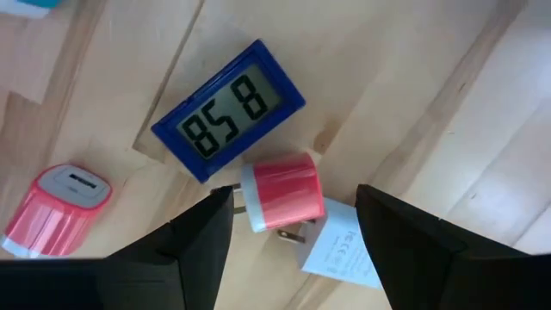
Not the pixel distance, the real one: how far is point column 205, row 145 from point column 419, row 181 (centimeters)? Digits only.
12.6
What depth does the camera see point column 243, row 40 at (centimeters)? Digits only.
13.3
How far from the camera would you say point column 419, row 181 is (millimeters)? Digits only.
166
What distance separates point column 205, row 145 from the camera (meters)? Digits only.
0.134
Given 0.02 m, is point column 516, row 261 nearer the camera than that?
Nope.
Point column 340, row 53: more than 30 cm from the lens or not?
Nope.
